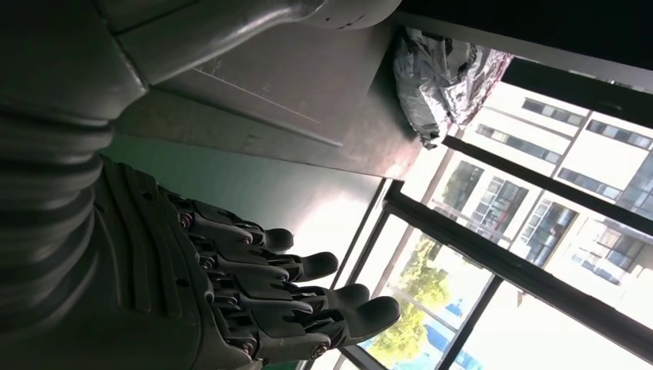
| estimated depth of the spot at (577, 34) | 27 cm |
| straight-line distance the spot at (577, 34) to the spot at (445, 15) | 11 cm |
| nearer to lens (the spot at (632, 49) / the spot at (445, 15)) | the spot at (632, 49) |
